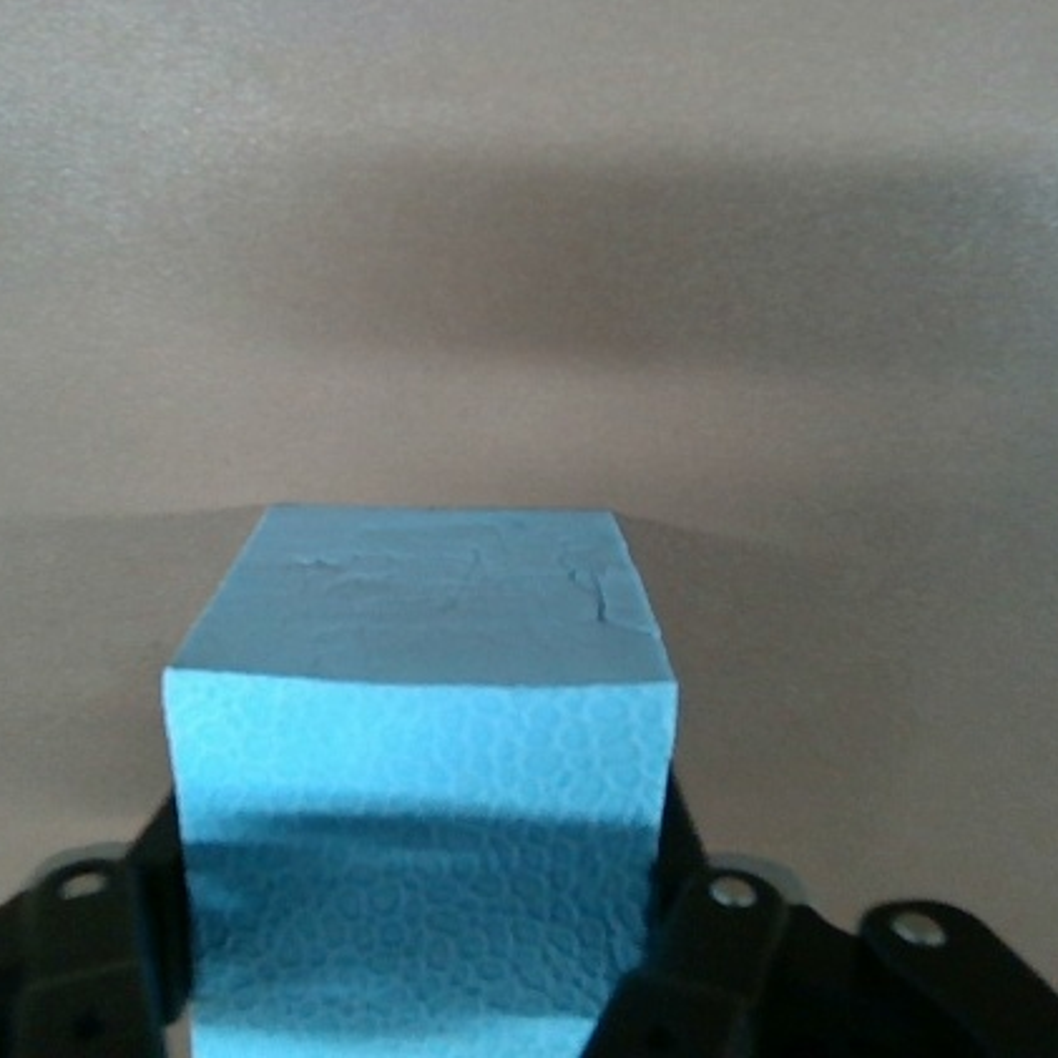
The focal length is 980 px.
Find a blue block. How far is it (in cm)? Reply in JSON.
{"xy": [423, 699], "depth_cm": 11.3}
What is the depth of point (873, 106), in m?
0.151
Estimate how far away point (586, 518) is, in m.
0.166
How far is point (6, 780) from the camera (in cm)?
17.9
